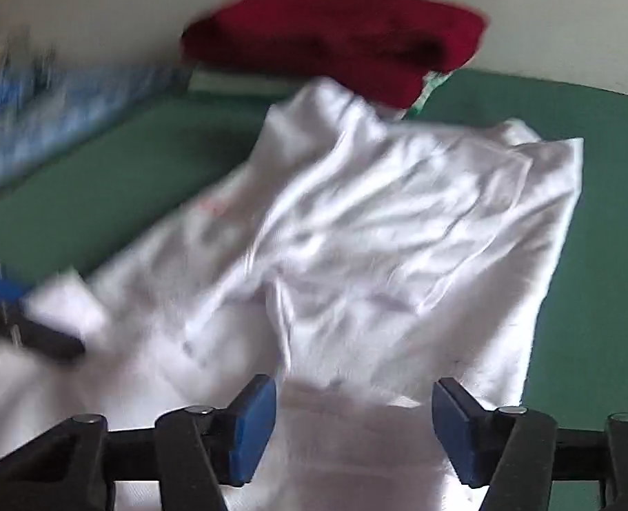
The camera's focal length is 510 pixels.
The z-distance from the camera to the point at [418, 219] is 11.3 inches.
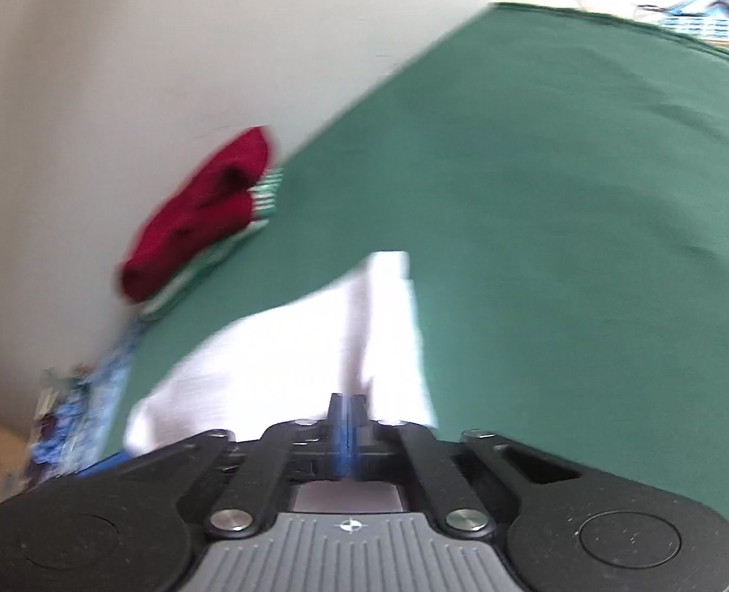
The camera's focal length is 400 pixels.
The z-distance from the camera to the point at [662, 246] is 5.3 inches.
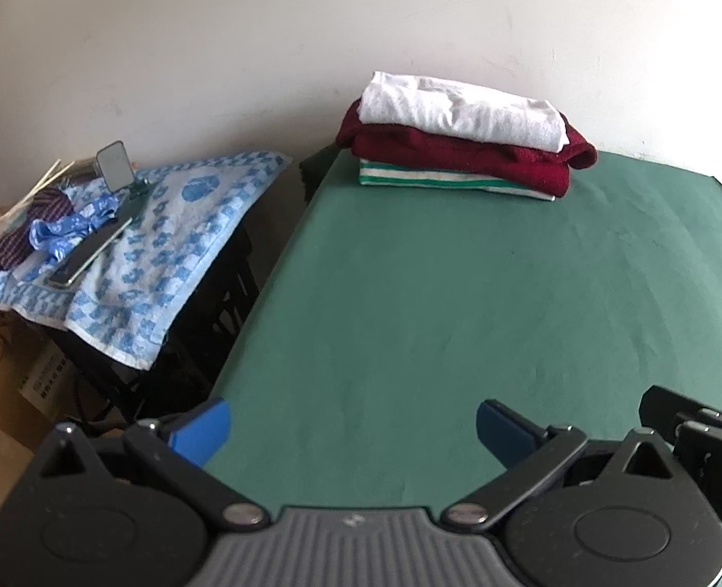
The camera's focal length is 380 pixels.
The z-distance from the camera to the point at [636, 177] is 19.6 inches.
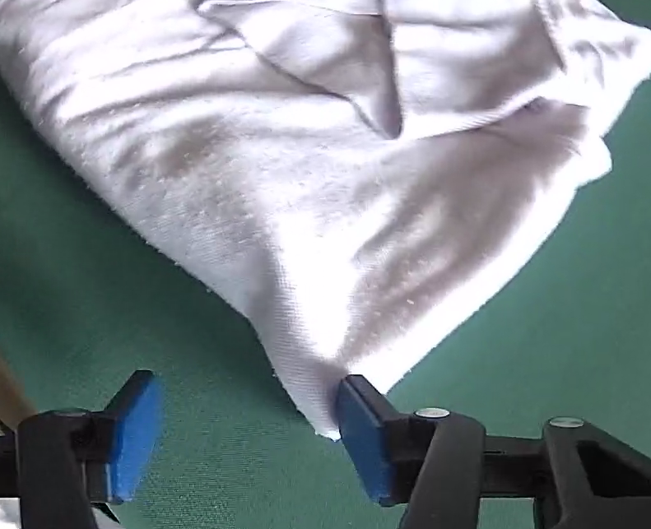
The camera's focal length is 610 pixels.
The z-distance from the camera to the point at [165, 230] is 7.9 inches.
